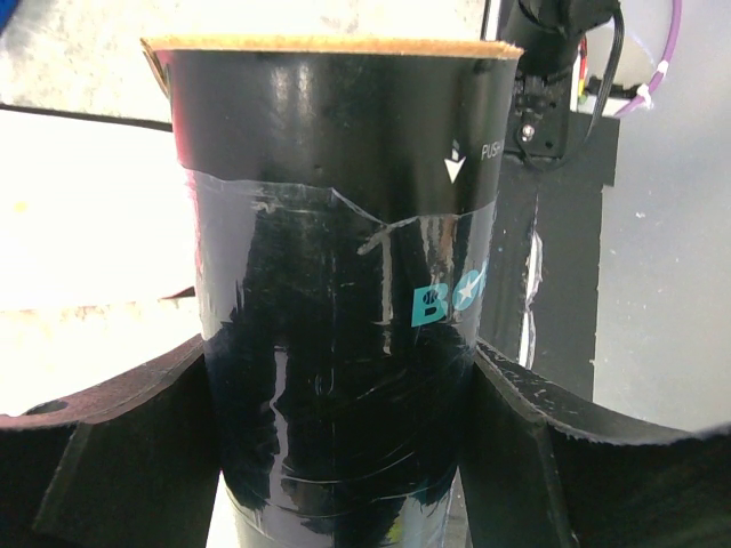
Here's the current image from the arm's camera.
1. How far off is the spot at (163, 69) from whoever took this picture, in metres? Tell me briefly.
It's roughly 0.073 m from the lens.
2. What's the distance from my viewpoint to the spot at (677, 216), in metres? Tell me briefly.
Maybe 0.357 m.
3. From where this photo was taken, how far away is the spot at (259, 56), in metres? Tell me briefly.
Approximately 0.060 m.
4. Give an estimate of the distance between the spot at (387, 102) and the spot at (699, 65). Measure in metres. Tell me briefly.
roughly 0.472 m
